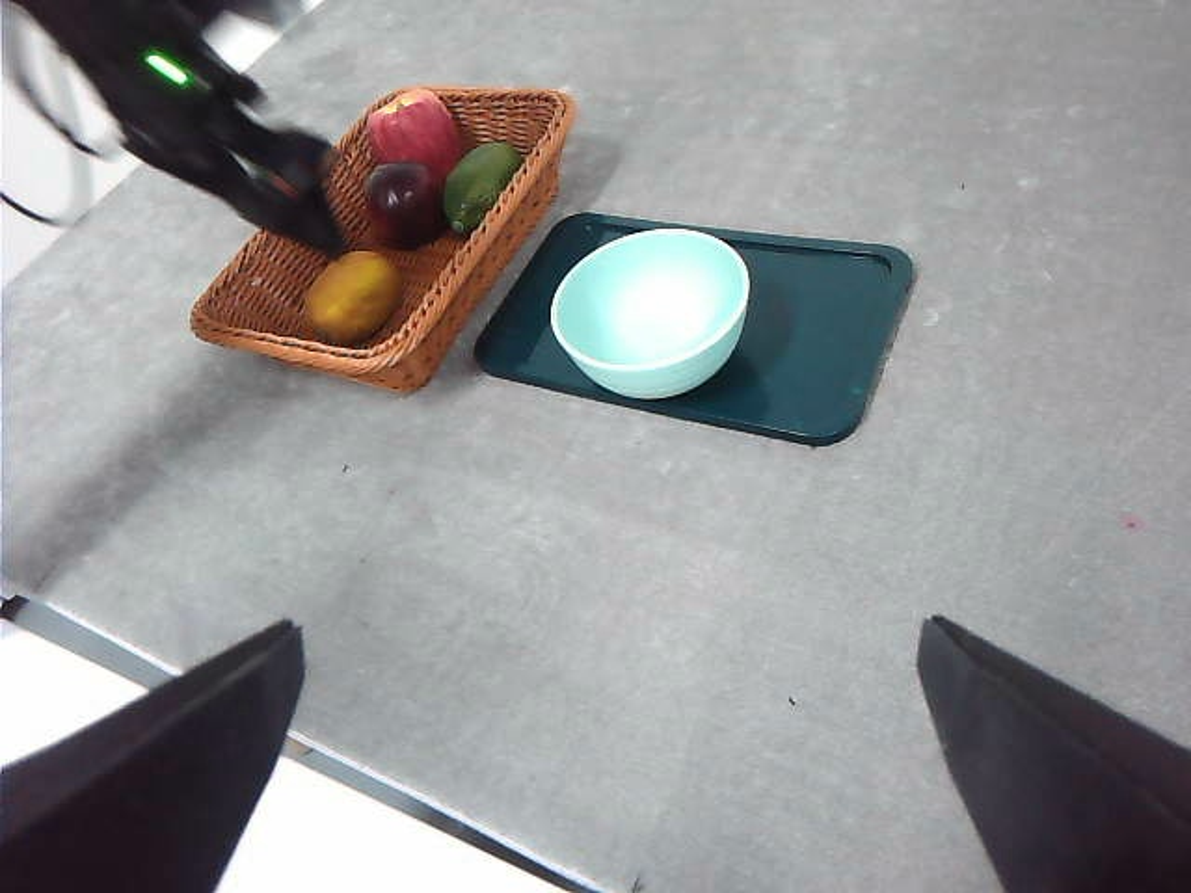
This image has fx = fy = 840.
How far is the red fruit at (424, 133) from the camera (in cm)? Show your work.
Actual span ≈ 7.3 cm
Edge pixels: (371, 114), (460, 147)
Apparent span = sqrt((460 - 371)^2 + (147 - 114)^2) = 95 px
Depth = focal length * actual span / apparent span = 840 * 7.3 / 95 = 64.5 cm
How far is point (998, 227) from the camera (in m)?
0.551
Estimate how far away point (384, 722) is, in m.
0.438
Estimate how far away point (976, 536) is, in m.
0.427
